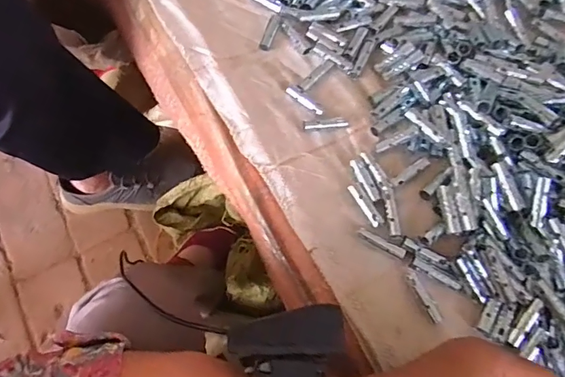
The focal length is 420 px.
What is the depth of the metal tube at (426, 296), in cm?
32.2
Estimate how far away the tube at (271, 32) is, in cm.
41.1
